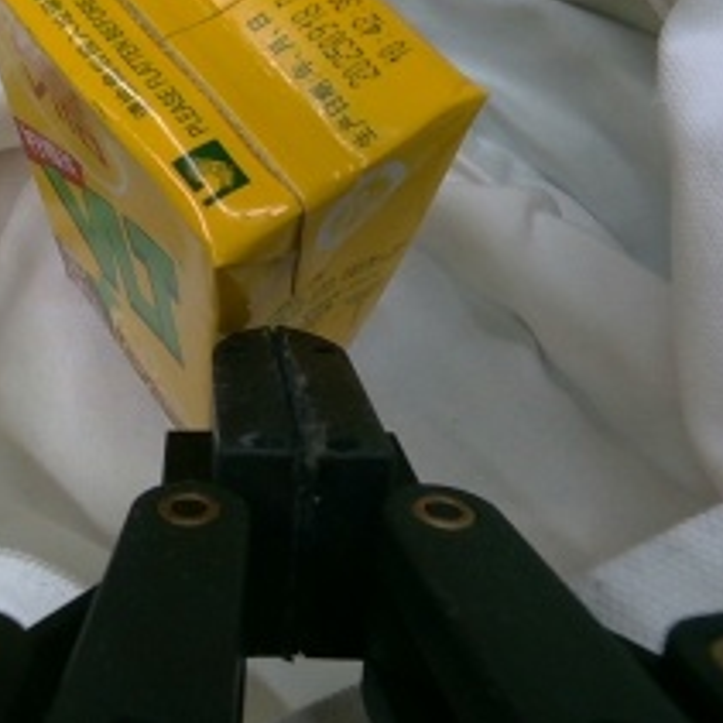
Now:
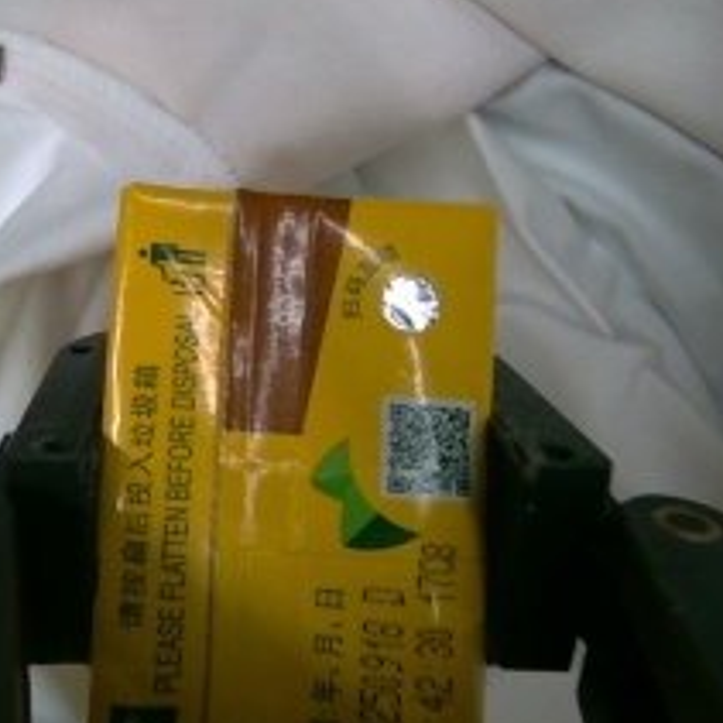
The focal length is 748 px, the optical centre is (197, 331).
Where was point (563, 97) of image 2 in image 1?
out of view
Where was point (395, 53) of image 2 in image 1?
out of view
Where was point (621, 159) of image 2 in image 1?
[471, 36]
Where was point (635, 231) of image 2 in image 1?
[505, 104]
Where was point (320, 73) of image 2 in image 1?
out of view
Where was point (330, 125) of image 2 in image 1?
hidden
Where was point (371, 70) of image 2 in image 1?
out of view
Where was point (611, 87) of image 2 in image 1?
out of view
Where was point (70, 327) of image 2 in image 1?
out of view
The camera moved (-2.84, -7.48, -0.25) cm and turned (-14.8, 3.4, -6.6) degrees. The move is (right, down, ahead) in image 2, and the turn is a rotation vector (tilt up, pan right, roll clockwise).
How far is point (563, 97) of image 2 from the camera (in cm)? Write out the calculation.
In image 1: out of view, so can't triangulate
Estimated depth ≈ 16.8 cm
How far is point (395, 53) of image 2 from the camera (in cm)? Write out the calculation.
In image 1: out of view, so can't triangulate
Estimated depth ≈ 15.5 cm
